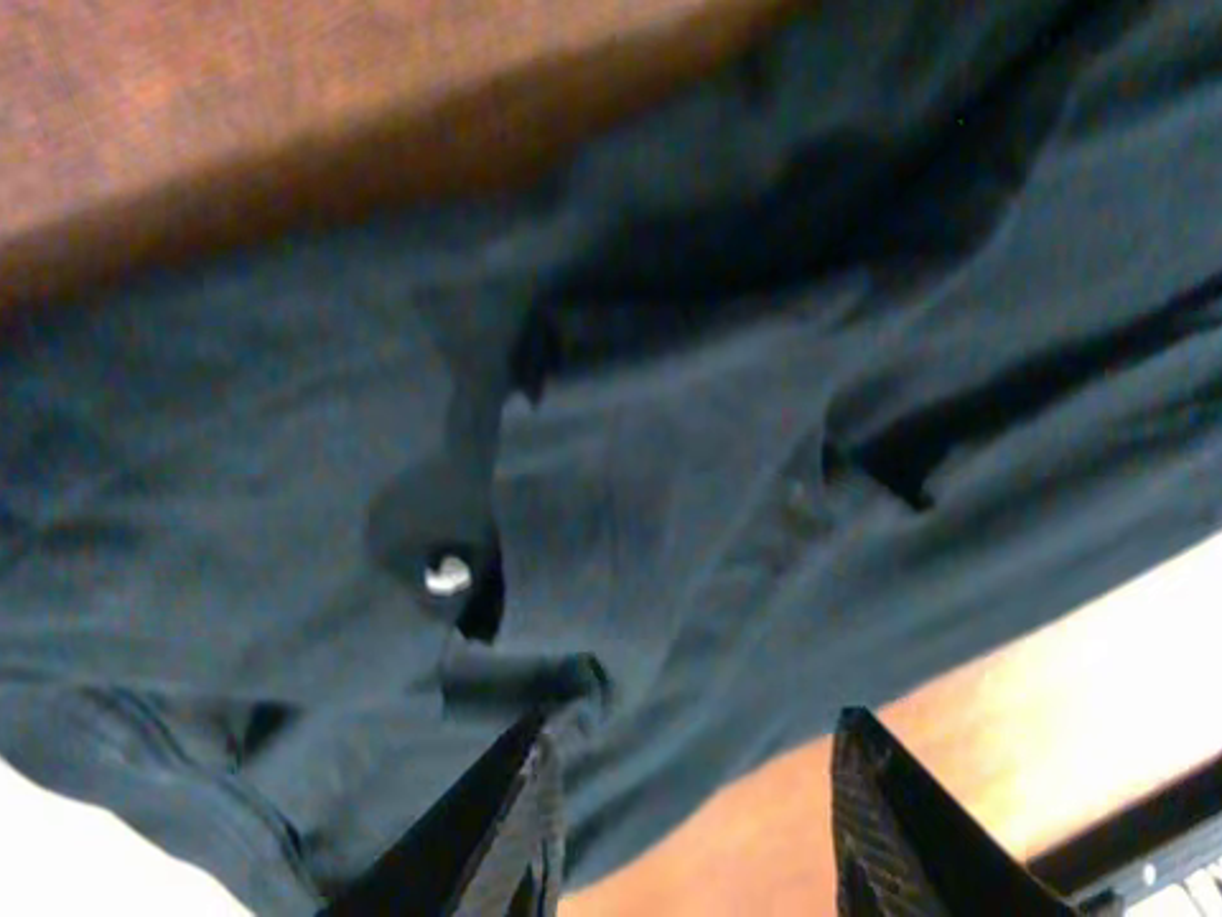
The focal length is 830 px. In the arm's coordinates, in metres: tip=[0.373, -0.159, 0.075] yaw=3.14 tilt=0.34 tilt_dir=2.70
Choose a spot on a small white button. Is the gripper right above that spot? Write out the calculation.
Small white button: at (449, 574)
Where the gripper would land: (588, 458)
Gap right in the picture ≈ -0.027 m
Gap up in the picture ≈ -0.025 m
Picture right, in the arm's axes = (cos(yaw), sin(yaw)) = (cos(3.14), sin(3.14)) = (-1.000, 0.002)
Picture up, in the arm's axes = (-sin(yaw), cos(yaw)) = (-0.002, -1.000)
Move = gap right × picture right + gap up × picture up = -0.027 × (-1.000, 0.002) + (-0.025) × (-0.002, -1.000) = (0.027, 0.025) m
Target = tip + move = (0.373, -0.159) + (0.027, 0.025) = (0.400, -0.134) m
Length of the move = √(0.027² + 0.025²) = 0.037 m
Lined up (within 0.02 m)? 0.037 ≥ 0.02, so no
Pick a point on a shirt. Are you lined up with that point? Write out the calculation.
Shirt: at (726, 383)
Where the gripper would land: (588, 458)
Gap right in the picture ≈ 0.026 m
Gap up in the picture ≈ 0.009 m
Picture right, in the arm's axes = (cos(yaw), sin(yaw)) = (cos(3.14), sin(3.14)) = (-1.000, 0.002)
Picture up, in the arm's axes = (-sin(yaw), cos(yaw)) = (-0.002, -1.000)
Move = gap right × picture right + gap up × picture up = 0.026 × (-1.000, 0.002) + 0.009 × (-0.002, -1.000) = (-0.026, -0.009) m
Target = tip + move = (0.373, -0.159) + (-0.026, -0.009) = (0.347, -0.168) m
Length of the move = √((-0.026)² + (-0.009)²) = 0.028 m
Lined up (within 0.02 m)? 0.028 ≥ 0.02, so no
